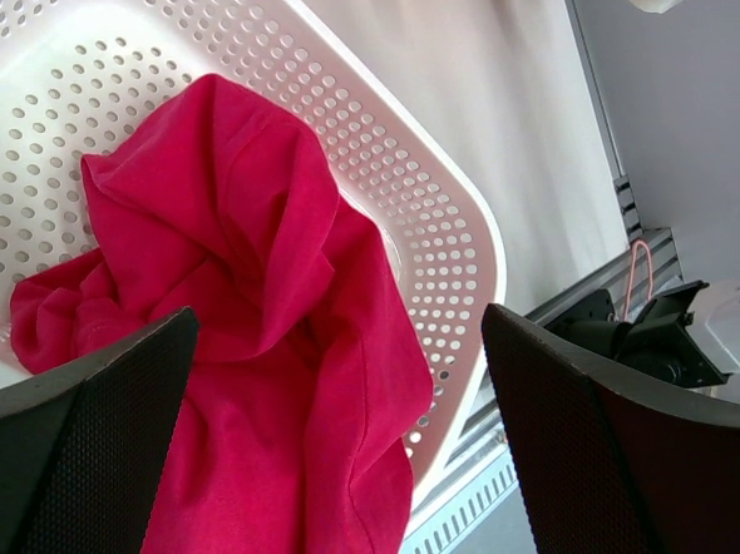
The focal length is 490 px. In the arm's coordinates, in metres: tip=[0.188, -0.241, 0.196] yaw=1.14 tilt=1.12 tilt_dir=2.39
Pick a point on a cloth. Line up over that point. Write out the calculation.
Cloth: at (220, 216)
Spot straight below the gripper: (176, 321)
Error right in the image ≈ 0.002 m
Error up in the image ≈ 0.054 m
Image right, in the arm's axes = (cos(yaw), sin(yaw)) = (cos(1.14), sin(1.14)) = (0.418, 0.909)
Image up, in the arm's axes = (-sin(yaw), cos(yaw)) = (-0.909, 0.418)
Move = error right × image right + error up × image up = 0.002 × (0.418, 0.909) + 0.054 × (-0.909, 0.418) = (-0.048, 0.024) m
New position = tip + move = (0.188, -0.241) + (-0.048, 0.024) = (0.140, -0.217) m
Length of the move = √((-0.048)² + 0.024²) = 0.054 m
Lined up before the move (within 0.02 m)? 0.054 ≥ 0.02, so no
